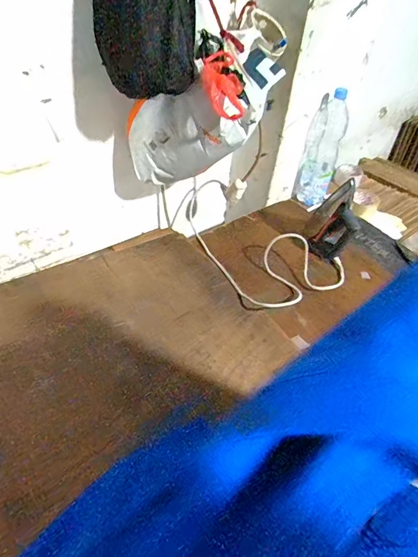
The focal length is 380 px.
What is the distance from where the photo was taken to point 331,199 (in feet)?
3.087

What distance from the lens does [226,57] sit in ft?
2.289

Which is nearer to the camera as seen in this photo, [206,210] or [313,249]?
[313,249]

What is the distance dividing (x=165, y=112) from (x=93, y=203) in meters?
0.336

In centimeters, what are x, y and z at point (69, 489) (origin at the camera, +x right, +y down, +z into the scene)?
(-22.8, 34.5, 62.1)

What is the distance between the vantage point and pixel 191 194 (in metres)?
1.185

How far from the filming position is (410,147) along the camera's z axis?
180.7 cm

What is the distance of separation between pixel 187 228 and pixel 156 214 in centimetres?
12.9

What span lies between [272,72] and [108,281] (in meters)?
0.579

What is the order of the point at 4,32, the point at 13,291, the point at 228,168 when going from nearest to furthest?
the point at 4,32 < the point at 13,291 < the point at 228,168

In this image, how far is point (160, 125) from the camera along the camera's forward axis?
772 millimetres

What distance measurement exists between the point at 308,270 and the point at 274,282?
9.4 centimetres

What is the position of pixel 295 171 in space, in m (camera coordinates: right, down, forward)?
(0.263, -0.324, 1.152)

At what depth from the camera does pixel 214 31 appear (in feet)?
2.338

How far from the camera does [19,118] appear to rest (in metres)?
0.757

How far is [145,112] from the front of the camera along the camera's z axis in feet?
2.546

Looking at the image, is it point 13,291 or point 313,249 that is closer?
point 13,291

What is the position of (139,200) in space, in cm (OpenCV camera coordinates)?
(-19.7, -21.9, 107.4)

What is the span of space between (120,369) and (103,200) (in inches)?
17.83

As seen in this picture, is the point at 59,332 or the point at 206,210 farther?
the point at 206,210

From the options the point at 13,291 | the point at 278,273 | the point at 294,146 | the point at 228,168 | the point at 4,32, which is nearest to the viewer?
the point at 4,32

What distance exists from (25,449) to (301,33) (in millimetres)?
1014

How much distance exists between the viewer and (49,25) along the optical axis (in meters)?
0.693
